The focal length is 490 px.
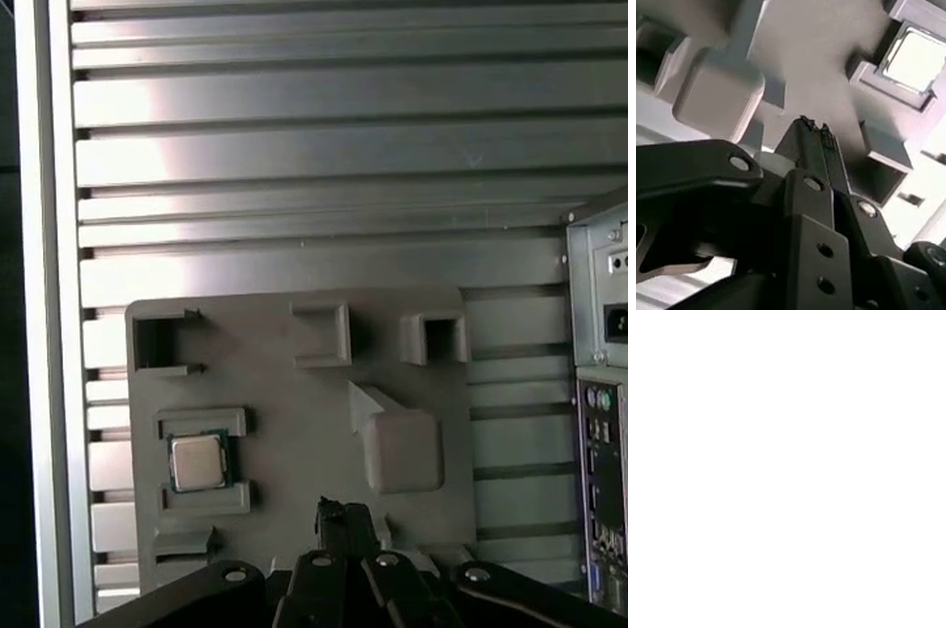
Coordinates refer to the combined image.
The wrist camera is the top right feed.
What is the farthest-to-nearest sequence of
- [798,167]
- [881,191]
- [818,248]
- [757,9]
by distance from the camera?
1. [881,191]
2. [757,9]
3. [798,167]
4. [818,248]

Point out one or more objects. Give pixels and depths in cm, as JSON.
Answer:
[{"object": "cpu", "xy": [918, 59], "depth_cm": 30.9}]

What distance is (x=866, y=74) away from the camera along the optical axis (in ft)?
1.039

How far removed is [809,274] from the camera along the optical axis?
84mm

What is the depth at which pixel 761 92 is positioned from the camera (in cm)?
18.8

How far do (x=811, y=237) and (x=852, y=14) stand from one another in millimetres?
240

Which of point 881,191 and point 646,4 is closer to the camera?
point 646,4

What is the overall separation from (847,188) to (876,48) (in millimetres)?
204

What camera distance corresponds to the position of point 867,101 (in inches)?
13.24

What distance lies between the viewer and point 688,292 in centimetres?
42.9

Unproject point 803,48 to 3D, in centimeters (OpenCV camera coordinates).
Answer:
(0.8, -6.8, 31.9)

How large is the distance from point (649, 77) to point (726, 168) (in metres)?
0.205

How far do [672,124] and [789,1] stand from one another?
12.0 centimetres

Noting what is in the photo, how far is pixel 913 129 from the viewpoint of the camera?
346 millimetres

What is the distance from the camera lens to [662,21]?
1.020 ft

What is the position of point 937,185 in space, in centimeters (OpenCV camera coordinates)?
(11.2, 2.4, 37.6)

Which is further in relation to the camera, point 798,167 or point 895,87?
point 895,87

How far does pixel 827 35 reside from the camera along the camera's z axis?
12.40 inches
